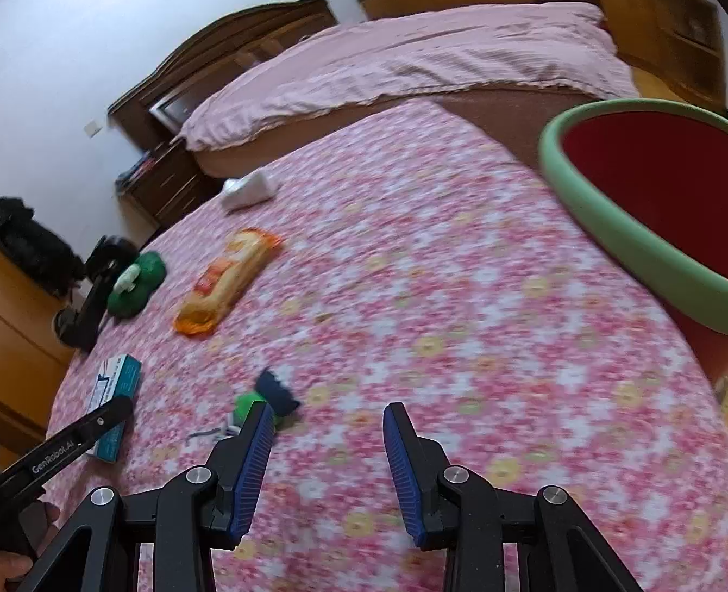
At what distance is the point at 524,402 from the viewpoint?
4.72 inches

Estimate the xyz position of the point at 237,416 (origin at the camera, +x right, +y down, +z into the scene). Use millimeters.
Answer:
(-63, 60, 152)

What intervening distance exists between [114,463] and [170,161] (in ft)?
5.853

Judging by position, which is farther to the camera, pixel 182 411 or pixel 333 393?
pixel 182 411

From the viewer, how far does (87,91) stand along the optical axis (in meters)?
1.189

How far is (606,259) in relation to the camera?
14.1 centimetres

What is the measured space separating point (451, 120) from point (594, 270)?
0.225m

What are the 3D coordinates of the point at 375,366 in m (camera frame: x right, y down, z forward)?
(0.006, 0.034, 0.159)

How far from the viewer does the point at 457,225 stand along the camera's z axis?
0.196 m

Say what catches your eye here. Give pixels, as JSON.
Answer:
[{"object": "red bin", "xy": [665, 212]}]

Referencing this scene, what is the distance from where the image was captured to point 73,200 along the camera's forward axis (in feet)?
4.407

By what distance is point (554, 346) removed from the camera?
129mm

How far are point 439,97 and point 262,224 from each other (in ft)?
1.983

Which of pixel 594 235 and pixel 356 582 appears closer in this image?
pixel 356 582

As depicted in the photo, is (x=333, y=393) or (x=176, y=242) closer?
(x=333, y=393)

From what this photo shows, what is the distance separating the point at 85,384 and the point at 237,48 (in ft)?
8.056

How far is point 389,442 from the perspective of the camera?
0.106m

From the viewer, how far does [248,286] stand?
24.1cm
